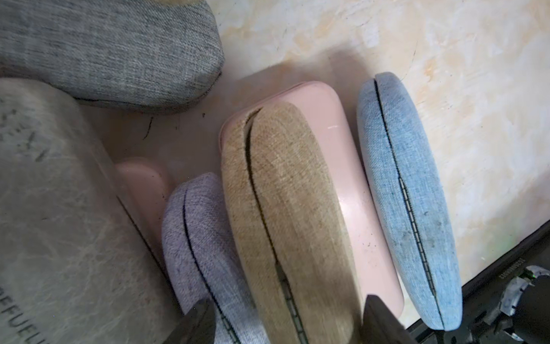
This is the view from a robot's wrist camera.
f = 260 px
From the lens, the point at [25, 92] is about 8 cm away.
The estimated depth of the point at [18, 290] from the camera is 8 cm.
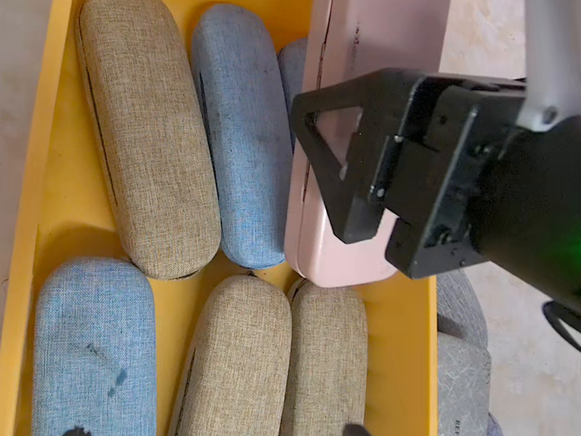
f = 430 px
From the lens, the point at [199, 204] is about 23 cm away.
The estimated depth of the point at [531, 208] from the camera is 16 cm.
